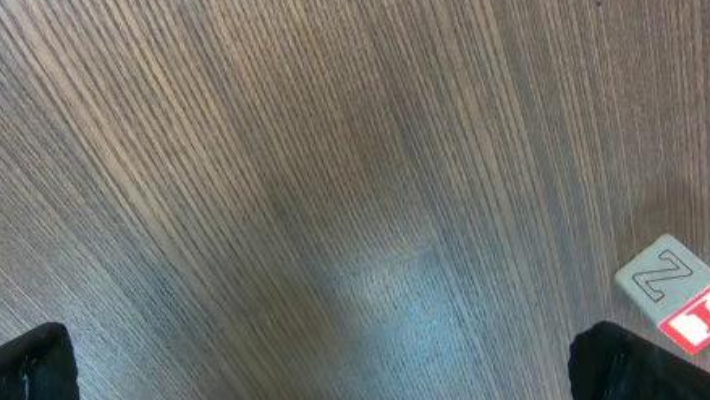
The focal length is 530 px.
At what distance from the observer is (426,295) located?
223mm

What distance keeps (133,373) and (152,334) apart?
2.4 cm

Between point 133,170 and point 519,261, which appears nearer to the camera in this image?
point 133,170

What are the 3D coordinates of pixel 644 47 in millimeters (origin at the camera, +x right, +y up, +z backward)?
(99, 52, -179)

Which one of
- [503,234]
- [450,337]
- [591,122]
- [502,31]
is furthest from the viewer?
[450,337]

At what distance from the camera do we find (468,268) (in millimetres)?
219

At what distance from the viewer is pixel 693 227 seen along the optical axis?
0.227 meters

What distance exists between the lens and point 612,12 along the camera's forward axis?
0.558 ft

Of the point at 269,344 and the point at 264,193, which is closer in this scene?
the point at 264,193

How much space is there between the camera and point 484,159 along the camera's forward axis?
0.193 meters

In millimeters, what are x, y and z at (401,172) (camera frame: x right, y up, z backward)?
(17, 10, -190)

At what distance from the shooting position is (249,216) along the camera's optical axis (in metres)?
0.190

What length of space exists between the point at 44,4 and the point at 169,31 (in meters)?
0.035

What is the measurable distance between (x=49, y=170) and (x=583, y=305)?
22.3 cm

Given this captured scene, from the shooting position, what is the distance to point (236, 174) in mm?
180

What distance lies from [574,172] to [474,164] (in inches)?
1.61

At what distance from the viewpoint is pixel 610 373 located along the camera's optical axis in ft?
0.299

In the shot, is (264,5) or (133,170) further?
(133,170)

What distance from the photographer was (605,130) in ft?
0.637

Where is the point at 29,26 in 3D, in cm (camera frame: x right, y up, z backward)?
(-9.4, 5.0, -14.5)

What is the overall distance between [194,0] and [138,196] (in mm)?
70

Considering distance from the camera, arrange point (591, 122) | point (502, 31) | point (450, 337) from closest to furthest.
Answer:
point (502, 31) → point (591, 122) → point (450, 337)

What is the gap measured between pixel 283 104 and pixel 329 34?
27 millimetres
